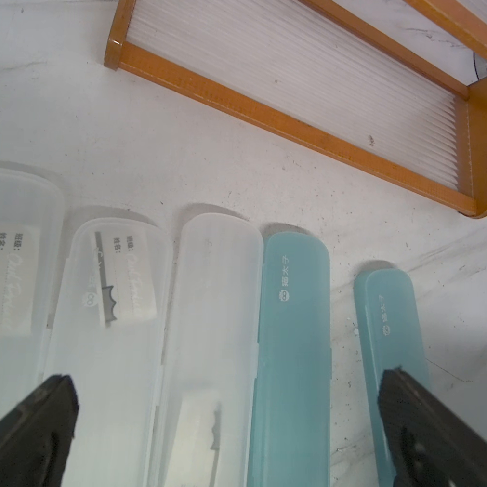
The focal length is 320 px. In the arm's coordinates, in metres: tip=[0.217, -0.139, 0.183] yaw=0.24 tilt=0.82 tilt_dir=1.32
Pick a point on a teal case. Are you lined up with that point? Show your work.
Teal case: pixel (290, 422)
Going straight down, the gripper lands at: (115, 323)
Offset right in the image: about 0.148 m
Offset up in the image: about -0.081 m
Image right, in the arm's axes = (cos(yaw), sin(yaw)) = (cos(0.24), sin(0.24)) = (0.971, 0.238)
Image up, in the arm's axes = (-sin(yaw), cos(yaw)) = (-0.238, 0.971)
Move = offset right * image right + offset up * image up = 0.148 * (0.971, 0.238) + (-0.081) * (-0.238, 0.971) = (0.163, -0.043) m
New position = tip + move = (0.217, -0.139) + (0.163, -0.043) = (0.380, -0.182) m
Distance to move = sqrt(0.163^2 + (-0.043)^2) = 0.169 m
Lined up (within 0.02 m)? 0.169 >= 0.02, so no
